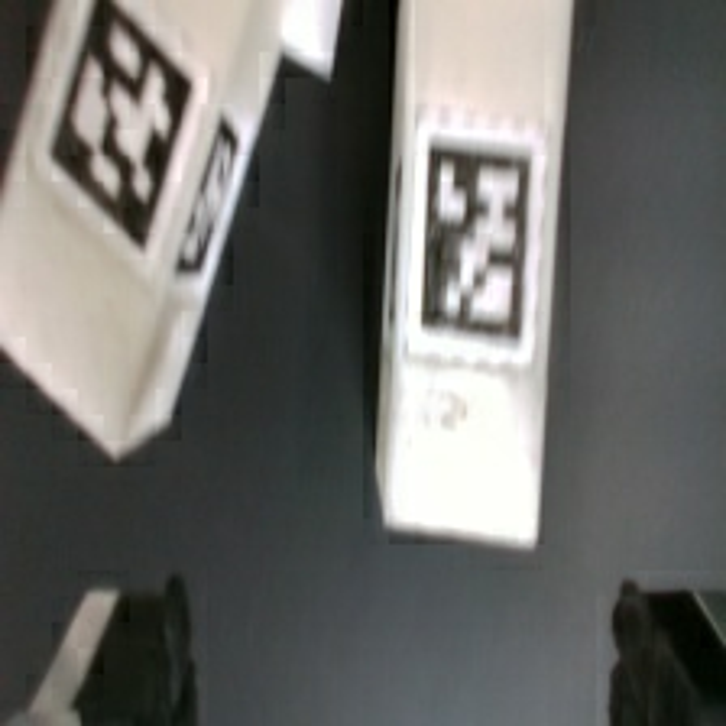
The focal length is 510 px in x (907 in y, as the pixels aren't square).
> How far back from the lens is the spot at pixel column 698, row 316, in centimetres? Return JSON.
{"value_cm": 13.6}
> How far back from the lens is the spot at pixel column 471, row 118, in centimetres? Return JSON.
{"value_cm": 10.6}
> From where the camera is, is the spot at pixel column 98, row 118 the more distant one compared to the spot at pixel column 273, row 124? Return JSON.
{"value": false}
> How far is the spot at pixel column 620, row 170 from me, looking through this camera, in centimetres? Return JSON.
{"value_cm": 13.4}
